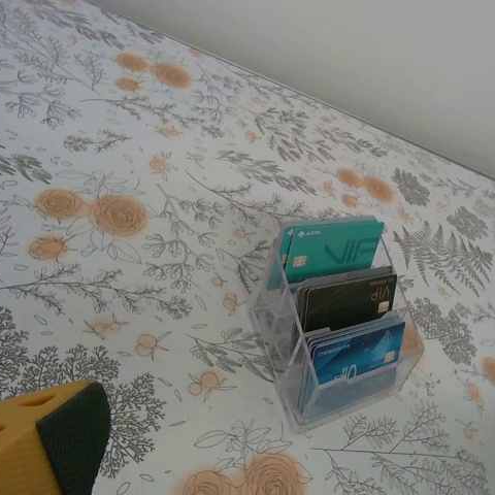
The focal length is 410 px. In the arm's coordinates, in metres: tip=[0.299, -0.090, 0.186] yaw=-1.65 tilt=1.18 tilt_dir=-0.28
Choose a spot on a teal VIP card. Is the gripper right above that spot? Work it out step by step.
Teal VIP card: pixel (331, 251)
Spot straight below the gripper: below the image
Gap right in the image ~ 0.081 m
Gap up in the image ~ 0.157 m
Image right, in the arm's axes = (cos(yaw), sin(yaw)) = (cos(-1.65), sin(-1.65)) = (-0.079, -0.997)
Image up, in the arm's axes = (-sin(yaw), cos(yaw)) = (0.997, -0.079)
Move = gap right * image right + gap up * image up = 0.081 * (-0.079, -0.997) + 0.157 * (0.997, -0.079) = (0.150, -0.093) m
Goal = tip + move = (0.299, -0.090) + (0.150, -0.093) = (0.449, -0.183) m
Distance to move = sqrt(0.150**2 + (-0.093)**2) = 0.176 m
Lined up (within 0.02 m)? 0.176 >= 0.02, so no
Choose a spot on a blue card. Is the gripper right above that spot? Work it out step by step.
Blue card: pixel (355, 351)
Spot straight below the gripper: below the image
Gap right in the image ~ 0.108 m
Gap up in the image ~ 0.093 m
Image right, in the arm's axes = (cos(yaw), sin(yaw)) = (cos(-1.65), sin(-1.65)) = (-0.079, -0.997)
Image up, in the arm's axes = (-sin(yaw), cos(yaw)) = (0.997, -0.079)
Move = gap right * image right + gap up * image up = 0.108 * (-0.079, -0.997) + 0.093 * (0.997, -0.079) = (0.084, -0.115) m
Goal = tip + move = (0.299, -0.090) + (0.084, -0.115) = (0.383, -0.205) m
Distance to move = sqrt(0.084**2 + (-0.115)**2) = 0.142 m
Lined up (within 0.02 m)? 0.142 >= 0.02, so no
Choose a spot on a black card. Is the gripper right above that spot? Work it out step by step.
Black card: pixel (344, 299)
Spot straight below the gripper: below the image
Gap right in the image ~ 0.095 m
Gap up in the image ~ 0.125 m
Image right, in the arm's axes = (cos(yaw), sin(yaw)) = (cos(-1.65), sin(-1.65)) = (-0.079, -0.997)
Image up, in the arm's axes = (-sin(yaw), cos(yaw)) = (0.997, -0.079)
Move = gap right * image right + gap up * image up = 0.095 * (-0.079, -0.997) + 0.125 * (0.997, -0.079) = (0.117, -0.105) m
Goal = tip + move = (0.299, -0.090) + (0.117, -0.105) = (0.416, -0.195) m
Distance to move = sqrt(0.117**2 + (-0.105)**2) = 0.157 m
Lined up (within 0.02 m)? 0.157 >= 0.02, so no
